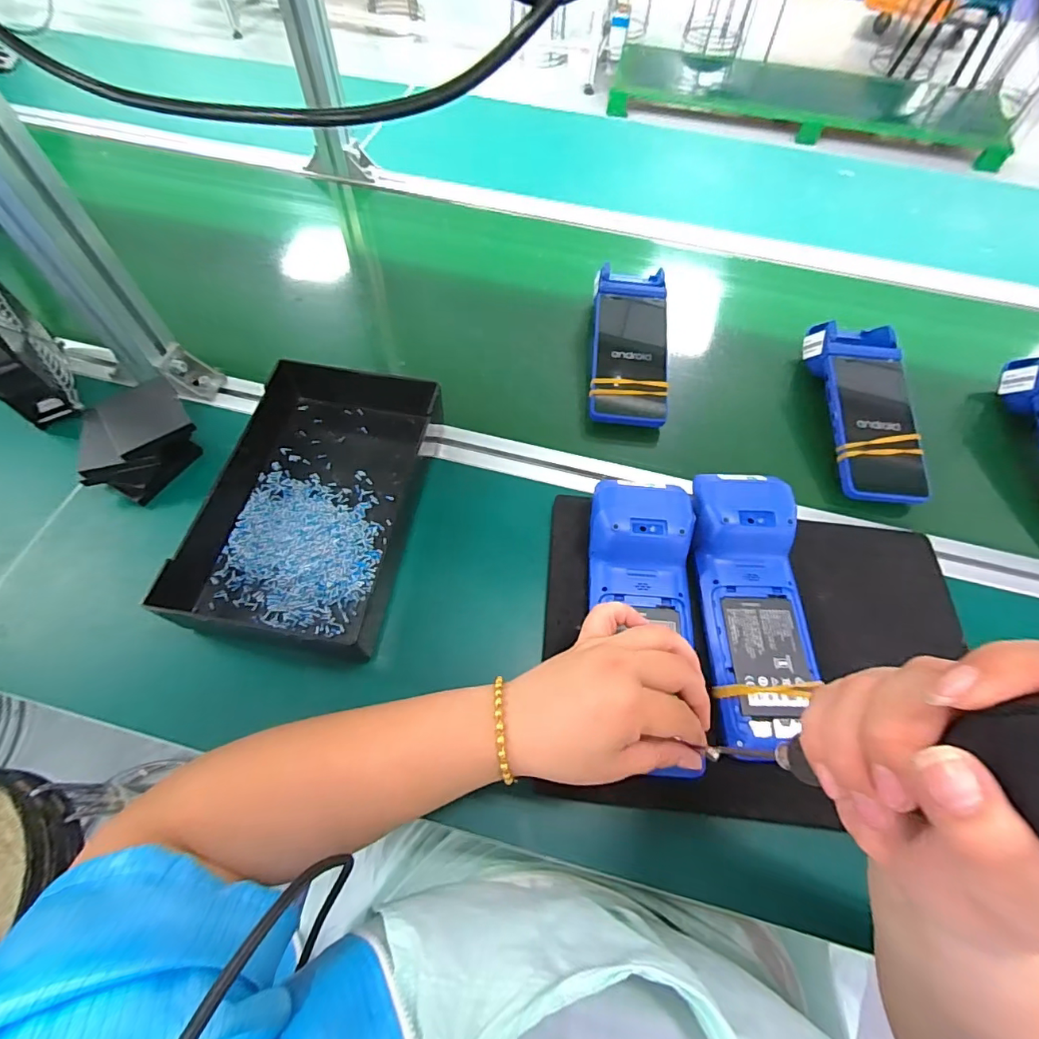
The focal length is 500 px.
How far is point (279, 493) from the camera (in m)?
0.423
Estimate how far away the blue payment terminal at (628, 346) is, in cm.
56.4
